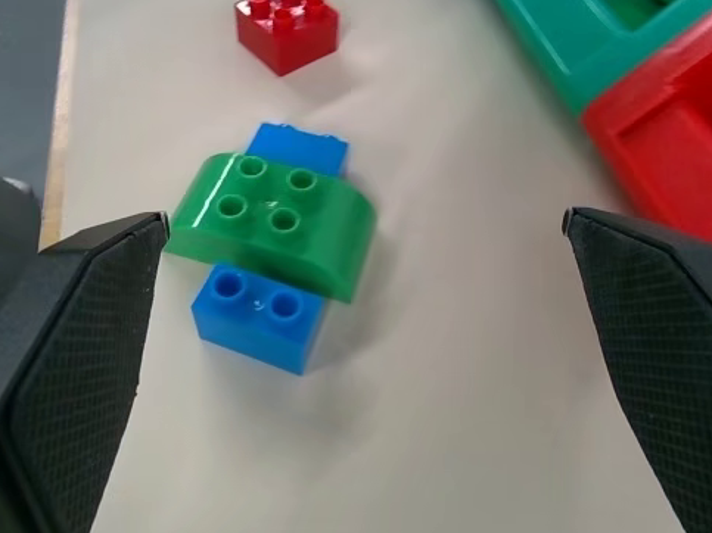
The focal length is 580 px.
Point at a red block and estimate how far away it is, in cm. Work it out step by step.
Pixel: (286, 25)
Edge pixels: (243, 45), (327, 5)
Size in the image = √((327 - 243)² + (45 - 5)²) = 93 px
Physical size ≈ 4.1 cm
Distance from the camera = focal length · physical size / size in the image = 580 · 4.1 / 93 = 25.6 cm
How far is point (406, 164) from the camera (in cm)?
21.4
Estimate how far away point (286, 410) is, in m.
0.155
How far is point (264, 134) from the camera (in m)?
0.203
